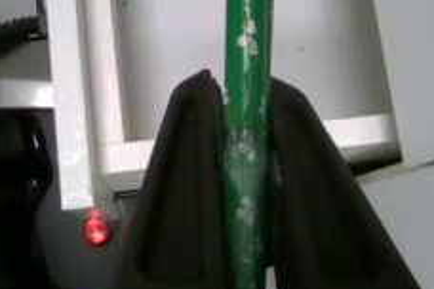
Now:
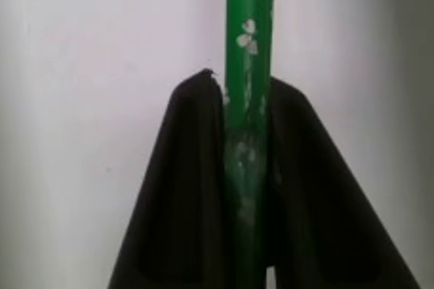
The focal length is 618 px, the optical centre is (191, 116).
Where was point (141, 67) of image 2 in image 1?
[213, 10]
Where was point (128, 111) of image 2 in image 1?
[205, 32]
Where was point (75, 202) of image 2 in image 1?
[174, 78]
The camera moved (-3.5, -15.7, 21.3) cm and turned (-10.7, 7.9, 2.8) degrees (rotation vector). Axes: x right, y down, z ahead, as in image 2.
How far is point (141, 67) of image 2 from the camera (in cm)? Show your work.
Same point in image 1: (213, 10)
Lens distortion: small
Corrected for the turn = (213, 10) rotated by (10.7, -7.9, -2.8) degrees = (118, -114)
Shift in y = -114 - 67 = -181 px
Pixels from centre = -114 - 116 = -230 px
Depth = (focal length × move down - pixels from centre × move ahead) / shift = (618 × (-15.7) - (-230) × 21.3) / (-181) = (-9702.6 - (-4899)) / (-181) = -4803.6 / (-181) = 26.5 cm
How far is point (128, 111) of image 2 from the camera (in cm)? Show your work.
Same point in image 1: (205, 32)
Lens distortion: small
Corrected for the turn = (205, 32) rotated by (10.7, -7.9, -2.8) degrees = (111, -90)
Shift in y = -90 - 111 = -201 px
Pixels from centre = -90 - 116 = -206 px
Depth = (focal length × move down - pixels from centre × move ahead) / shift = (618 × (-15.7) - (-206) × 21.3) / (-201) = (-9702.6 - (-4387.8)) / (-201) = -5314.8 / (-201) = 26.4 cm
